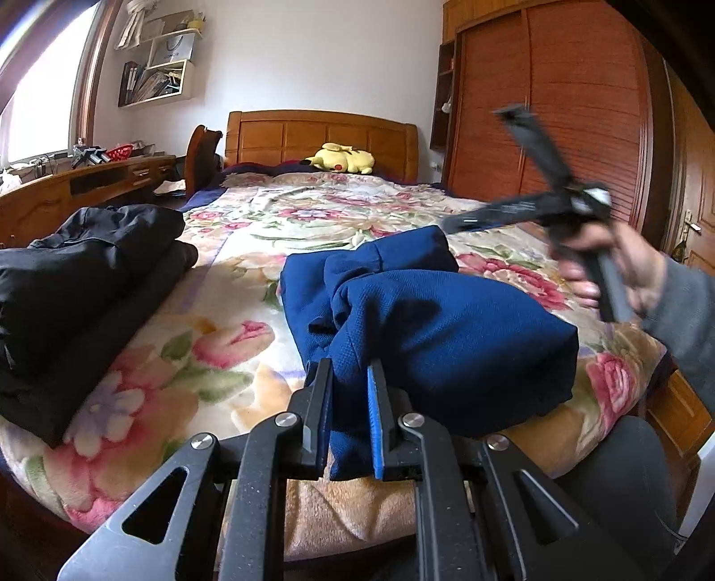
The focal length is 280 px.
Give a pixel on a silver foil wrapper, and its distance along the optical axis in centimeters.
Not found.
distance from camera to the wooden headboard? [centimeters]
155.7
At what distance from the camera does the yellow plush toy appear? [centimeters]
147.1
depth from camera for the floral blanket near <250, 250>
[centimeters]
43.6
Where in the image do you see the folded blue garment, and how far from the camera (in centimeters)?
<429, 322>, 12.7 centimetres
